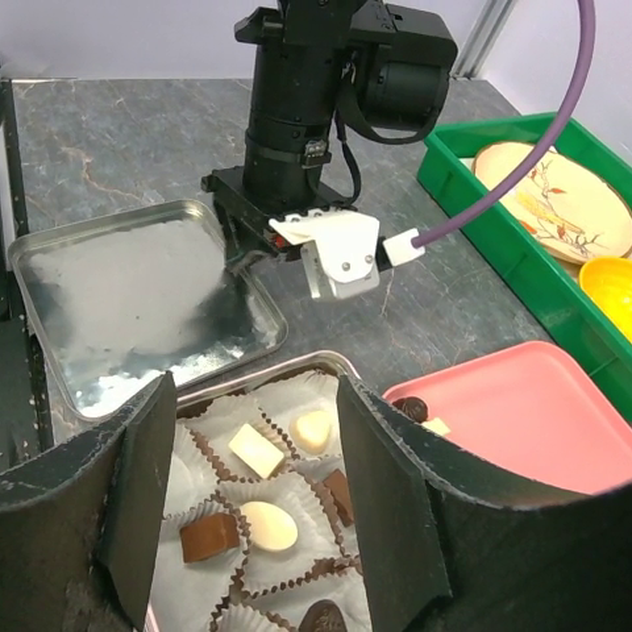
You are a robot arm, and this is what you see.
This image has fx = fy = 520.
<question>I'd like to know the width of the chocolate at (208, 536). Measure in centimeters. Reply in plain English.</question>
<answer>The breadth of the chocolate at (208, 536) is about 2 centimeters.</answer>
<question>How long is the chocolate at (208, 536), measured along its longest visible side in centimeters? Reply in plain English.</question>
<answer>Measured along its longest side, the chocolate at (208, 536) is about 4 centimeters.</answer>
<question>What's the distance from my viewpoint to the smooth pink tray at (522, 407) in centimeters? Reply in plain English.</question>
<answer>Relative to the camera, the smooth pink tray at (522, 407) sits at a depth of 44 centimeters.</answer>
<question>Which lies at a shorter distance from the camera: the metal tin at (132, 296) or the crinkled white paper cup at (267, 572)? Reply in plain English.</question>
<answer>Of the metal tin at (132, 296) and the crinkled white paper cup at (267, 572), the one in front from the camera's view is the crinkled white paper cup.</answer>
